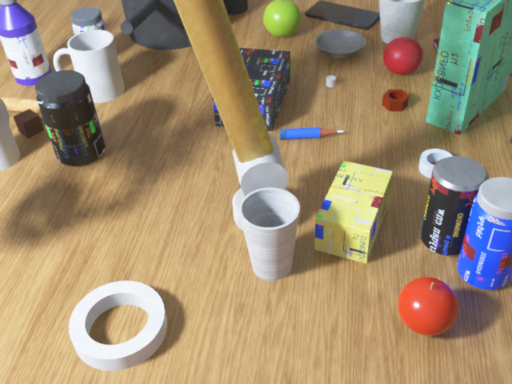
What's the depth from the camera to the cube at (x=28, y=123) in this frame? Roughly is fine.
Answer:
From the viewpoint of this photo, the cube at (x=28, y=123) is 103 centimetres away.
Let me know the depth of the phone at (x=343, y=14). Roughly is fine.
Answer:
Judging by eye, the phone at (x=343, y=14) is 131 centimetres from the camera.
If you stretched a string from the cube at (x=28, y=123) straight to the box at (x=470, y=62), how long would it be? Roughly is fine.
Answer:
The cube at (x=28, y=123) and the box at (x=470, y=62) sit about 72 centimetres from each other.
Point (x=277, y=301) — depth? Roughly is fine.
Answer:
The camera sees point (x=277, y=301) at a depth of 76 centimetres.
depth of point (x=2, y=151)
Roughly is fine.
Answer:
Point (x=2, y=151) appears at a camera distance of 96 centimetres.
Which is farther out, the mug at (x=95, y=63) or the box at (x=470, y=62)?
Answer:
Of the mug at (x=95, y=63) and the box at (x=470, y=62), the more distant from the viewpoint is the mug.
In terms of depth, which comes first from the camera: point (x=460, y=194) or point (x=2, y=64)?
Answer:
Looking at point (x=460, y=194) and point (x=2, y=64), what sits nearer the lens is point (x=460, y=194).
